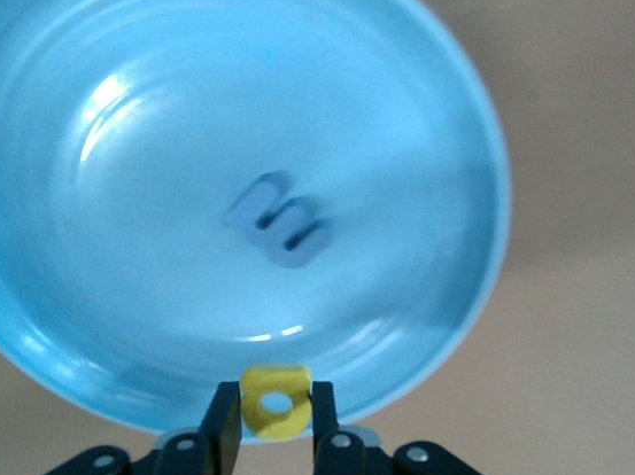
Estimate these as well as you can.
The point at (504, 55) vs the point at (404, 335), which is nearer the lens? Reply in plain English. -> That's the point at (504, 55).
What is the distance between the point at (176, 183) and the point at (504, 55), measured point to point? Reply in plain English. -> Roughly 12.2 cm in a straight line.
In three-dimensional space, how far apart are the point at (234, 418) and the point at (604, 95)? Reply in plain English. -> 17.0 cm or so.
